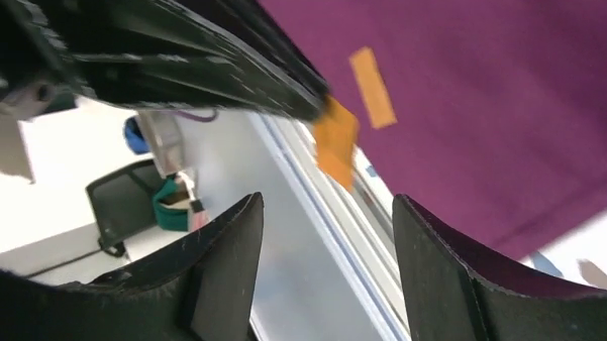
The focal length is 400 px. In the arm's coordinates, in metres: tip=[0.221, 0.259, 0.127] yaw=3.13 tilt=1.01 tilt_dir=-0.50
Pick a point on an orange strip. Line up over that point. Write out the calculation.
Orange strip: pixel (369, 79)
Going straight down, the gripper lands at: (505, 131)
Error right in the picture ≈ -0.111 m
Error up in the picture ≈ 0.002 m
Picture right, in the arm's axes = (cos(yaw), sin(yaw)) = (cos(3.13), sin(3.13)) = (-1.000, 0.012)
Picture up, in the arm's axes = (-sin(yaw), cos(yaw)) = (-0.012, -1.000)
Move = error right × picture right + error up × picture up = -0.111 × (-1.000, 0.012) + 0.002 × (-0.012, -1.000) = (0.111, -0.003) m
New position = tip + move = (0.221, 0.259) + (0.111, -0.003) = (0.332, 0.256) m
Distance to move = √(0.111² + (-0.003)²) = 0.111 m
Lined up already (within 0.02 m)? 0.111 ≥ 0.02, so no
